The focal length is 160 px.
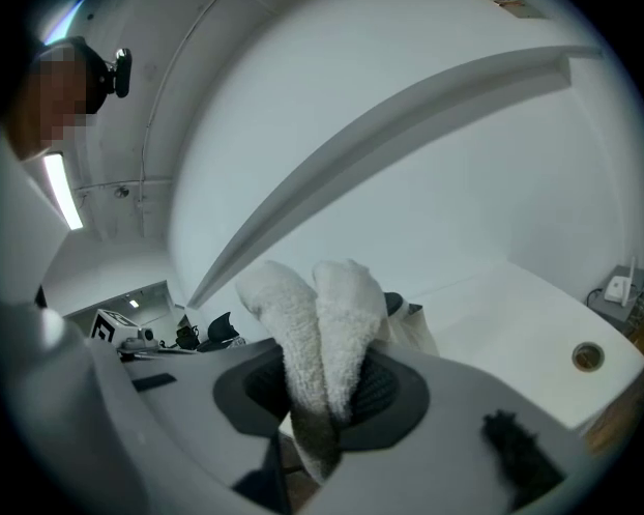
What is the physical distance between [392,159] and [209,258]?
142.0 cm

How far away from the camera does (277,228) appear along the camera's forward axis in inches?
35.10

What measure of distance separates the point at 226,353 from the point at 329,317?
5.6 centimetres

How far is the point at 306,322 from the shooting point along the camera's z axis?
7.6cm

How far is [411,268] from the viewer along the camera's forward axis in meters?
0.597

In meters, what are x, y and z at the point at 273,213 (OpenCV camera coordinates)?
(-0.282, -0.254, 0.875)

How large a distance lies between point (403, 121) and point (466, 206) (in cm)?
40.7

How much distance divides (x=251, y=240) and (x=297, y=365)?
1.101 metres

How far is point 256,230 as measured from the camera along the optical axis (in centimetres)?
97.6

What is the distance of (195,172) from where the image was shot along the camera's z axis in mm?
1062

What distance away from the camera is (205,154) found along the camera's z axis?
0.928 m

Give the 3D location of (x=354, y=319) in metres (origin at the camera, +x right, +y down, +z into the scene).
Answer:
(0.016, 0.030, 0.073)

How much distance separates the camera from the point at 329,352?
7.0 centimetres

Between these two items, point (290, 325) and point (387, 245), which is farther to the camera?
point (387, 245)

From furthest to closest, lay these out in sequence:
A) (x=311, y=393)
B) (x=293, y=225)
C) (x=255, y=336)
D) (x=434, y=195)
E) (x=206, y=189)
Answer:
1. (x=255, y=336)
2. (x=206, y=189)
3. (x=293, y=225)
4. (x=434, y=195)
5. (x=311, y=393)

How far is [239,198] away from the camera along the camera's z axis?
0.784 meters

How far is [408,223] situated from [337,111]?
495mm

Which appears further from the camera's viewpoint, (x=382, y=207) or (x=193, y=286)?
(x=193, y=286)

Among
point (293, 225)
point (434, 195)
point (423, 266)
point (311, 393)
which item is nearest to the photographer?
point (311, 393)

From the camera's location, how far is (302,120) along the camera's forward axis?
1.647ft

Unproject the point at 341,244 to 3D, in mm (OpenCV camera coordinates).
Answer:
(89, -63, 724)

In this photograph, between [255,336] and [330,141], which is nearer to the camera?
[330,141]

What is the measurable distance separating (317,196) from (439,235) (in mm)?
558
